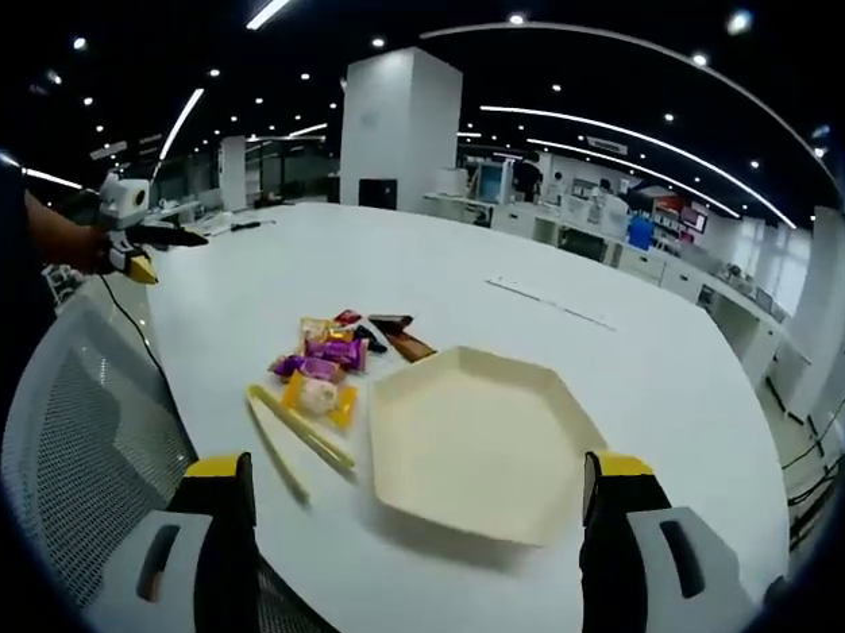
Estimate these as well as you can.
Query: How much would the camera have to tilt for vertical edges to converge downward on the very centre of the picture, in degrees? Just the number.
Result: 62
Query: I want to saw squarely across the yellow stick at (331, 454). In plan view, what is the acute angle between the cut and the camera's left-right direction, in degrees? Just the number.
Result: 62
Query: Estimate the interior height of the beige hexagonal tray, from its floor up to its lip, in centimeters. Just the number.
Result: 2.4
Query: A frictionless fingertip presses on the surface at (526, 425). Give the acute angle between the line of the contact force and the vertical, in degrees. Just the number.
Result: 0
